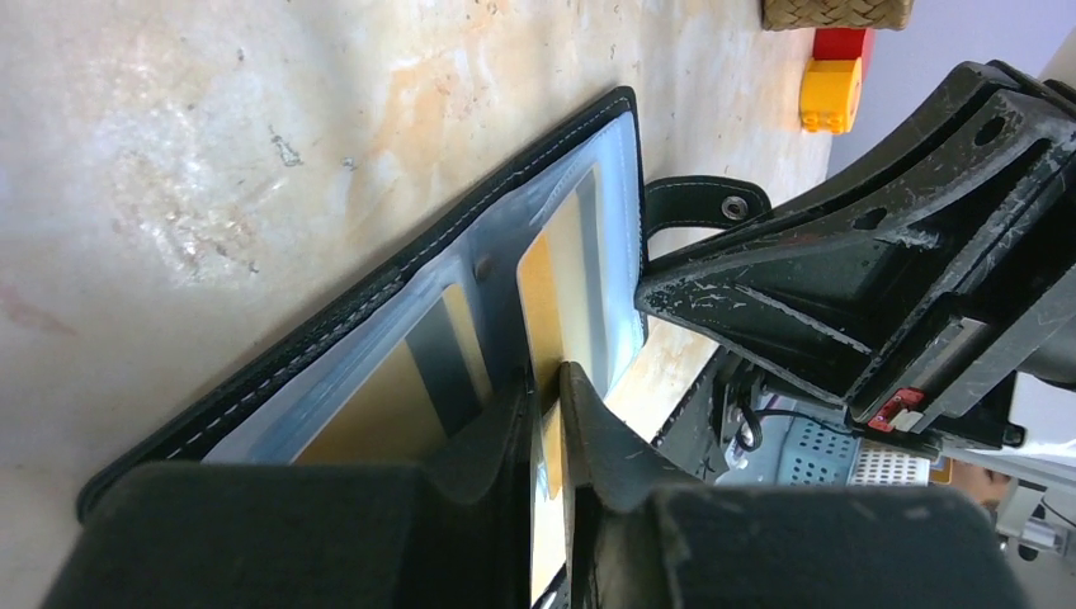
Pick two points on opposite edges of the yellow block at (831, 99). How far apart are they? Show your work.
Actual size ≈ 4.8 cm
Opposite edges: (831, 61), (831, 132)
Size in pixels = 132 - 61 = 71 px
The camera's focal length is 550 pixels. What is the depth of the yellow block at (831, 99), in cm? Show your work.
Depth = focal length × actual size / size in pixels = 550 × 4.8 / 71 = 37.2 cm
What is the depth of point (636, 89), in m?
0.179
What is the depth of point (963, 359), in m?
0.157
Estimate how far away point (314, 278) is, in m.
0.095
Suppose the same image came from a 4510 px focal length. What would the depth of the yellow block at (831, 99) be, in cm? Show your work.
Depth = focal length × actual size / size in pixels = 4510 × 4.8 / 71 = 304.9 cm
